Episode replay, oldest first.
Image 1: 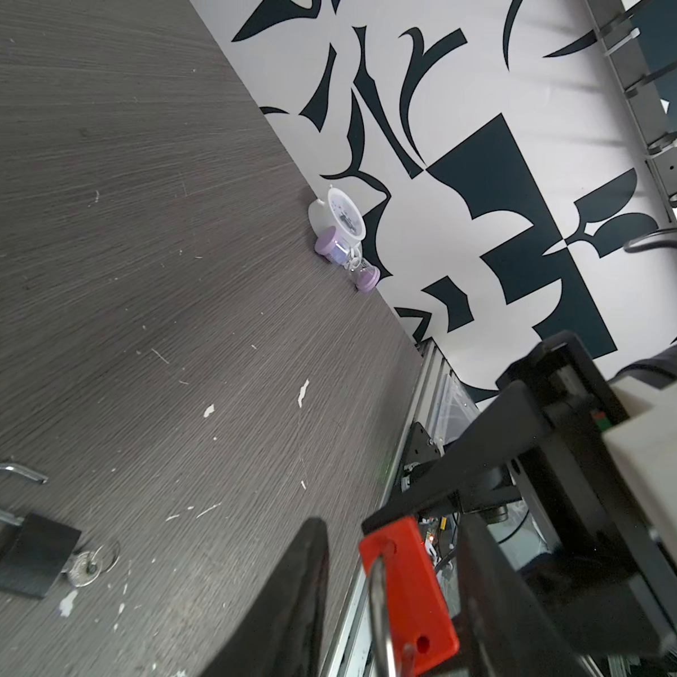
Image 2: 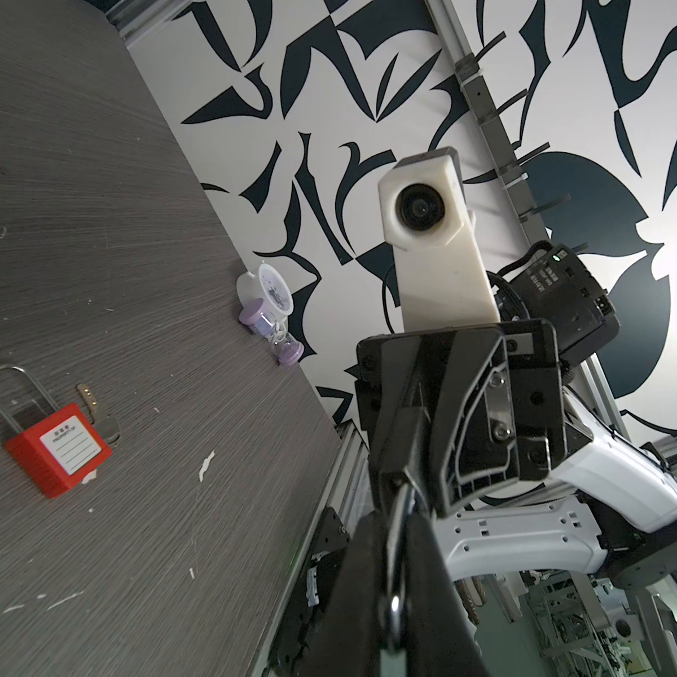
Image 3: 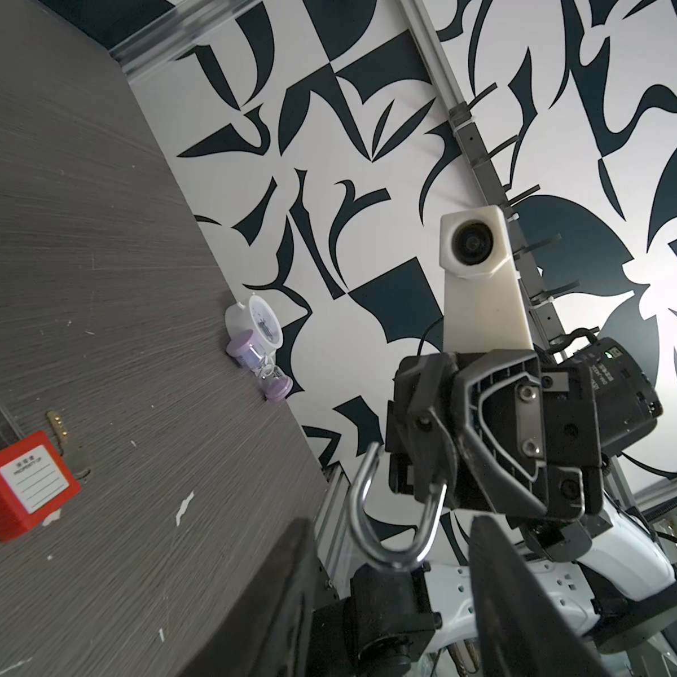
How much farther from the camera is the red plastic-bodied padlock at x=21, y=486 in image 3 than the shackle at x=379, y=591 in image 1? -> 99 millimeters
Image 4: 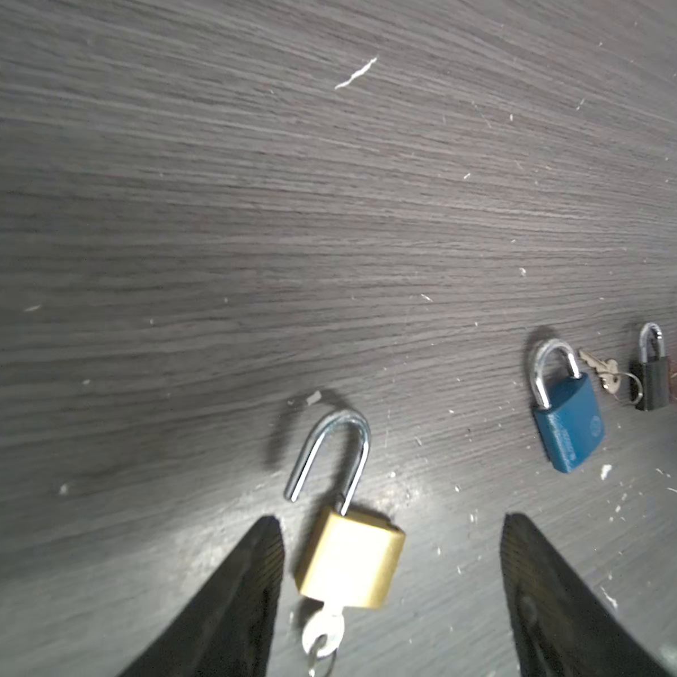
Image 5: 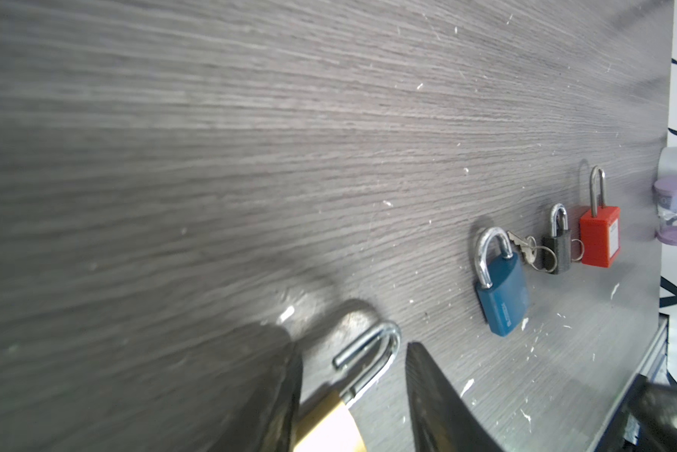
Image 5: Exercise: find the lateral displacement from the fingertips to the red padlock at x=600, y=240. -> right by 234 millimeters
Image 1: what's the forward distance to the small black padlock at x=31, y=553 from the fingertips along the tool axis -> 67 millimeters
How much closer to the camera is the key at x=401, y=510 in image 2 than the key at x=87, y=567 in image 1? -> 122 millimeters
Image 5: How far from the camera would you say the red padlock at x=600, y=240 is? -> 236 millimeters
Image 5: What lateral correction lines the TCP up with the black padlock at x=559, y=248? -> right by 164 millimeters
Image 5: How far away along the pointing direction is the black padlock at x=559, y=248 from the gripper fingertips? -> 103 millimeters
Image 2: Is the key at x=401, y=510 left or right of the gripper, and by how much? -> right by 4 millimeters
